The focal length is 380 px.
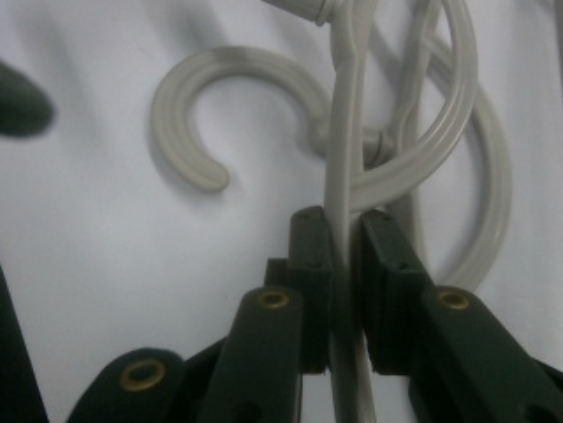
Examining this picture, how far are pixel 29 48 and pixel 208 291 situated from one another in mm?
102

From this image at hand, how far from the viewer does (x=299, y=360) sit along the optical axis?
56mm

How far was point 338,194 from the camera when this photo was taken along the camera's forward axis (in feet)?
0.307

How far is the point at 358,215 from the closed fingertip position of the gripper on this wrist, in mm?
19

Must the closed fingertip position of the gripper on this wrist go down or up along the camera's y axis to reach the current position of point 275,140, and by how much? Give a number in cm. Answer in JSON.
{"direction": "up", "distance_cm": 3.5}

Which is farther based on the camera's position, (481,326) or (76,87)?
(76,87)

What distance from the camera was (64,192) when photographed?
0.122 meters

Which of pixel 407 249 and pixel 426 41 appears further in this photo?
pixel 426 41

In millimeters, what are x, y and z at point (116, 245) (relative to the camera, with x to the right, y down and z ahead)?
(-50, 11, 120)

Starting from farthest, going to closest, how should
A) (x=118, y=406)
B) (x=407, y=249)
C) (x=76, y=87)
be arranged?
(x=76, y=87)
(x=407, y=249)
(x=118, y=406)

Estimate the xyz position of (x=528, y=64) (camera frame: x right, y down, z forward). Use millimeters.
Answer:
(120, -71, 177)

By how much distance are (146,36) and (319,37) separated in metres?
0.067

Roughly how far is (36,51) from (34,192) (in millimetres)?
51

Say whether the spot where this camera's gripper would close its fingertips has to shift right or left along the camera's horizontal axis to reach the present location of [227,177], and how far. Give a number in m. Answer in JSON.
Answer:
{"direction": "left", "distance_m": 0.033}

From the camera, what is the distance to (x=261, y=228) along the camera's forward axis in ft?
0.425

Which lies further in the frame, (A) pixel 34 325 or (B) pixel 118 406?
(A) pixel 34 325

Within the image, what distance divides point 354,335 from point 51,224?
95 millimetres

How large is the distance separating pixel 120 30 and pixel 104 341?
0.107 metres

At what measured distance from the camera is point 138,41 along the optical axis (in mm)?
142

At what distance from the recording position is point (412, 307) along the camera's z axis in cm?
7.2

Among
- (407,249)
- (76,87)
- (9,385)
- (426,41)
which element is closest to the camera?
(407,249)

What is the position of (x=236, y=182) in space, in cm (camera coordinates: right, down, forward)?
(-1.5, -1.0, 13.2)

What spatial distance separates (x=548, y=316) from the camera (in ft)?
0.456

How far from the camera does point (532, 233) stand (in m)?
0.149

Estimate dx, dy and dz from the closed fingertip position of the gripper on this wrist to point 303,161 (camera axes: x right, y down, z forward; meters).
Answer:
(-0.007, -0.027, 0.028)

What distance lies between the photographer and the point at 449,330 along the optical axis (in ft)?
0.196
